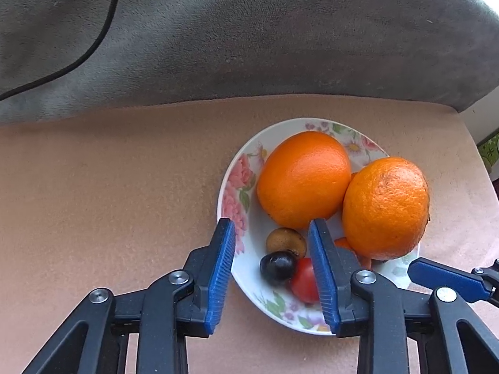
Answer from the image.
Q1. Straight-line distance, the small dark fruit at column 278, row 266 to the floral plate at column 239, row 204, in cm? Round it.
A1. About 5 centimeters.

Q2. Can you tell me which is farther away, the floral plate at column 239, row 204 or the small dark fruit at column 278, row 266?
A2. The floral plate.

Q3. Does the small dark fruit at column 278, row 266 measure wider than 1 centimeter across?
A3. Yes.

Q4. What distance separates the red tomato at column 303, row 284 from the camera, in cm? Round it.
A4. About 17 centimeters.

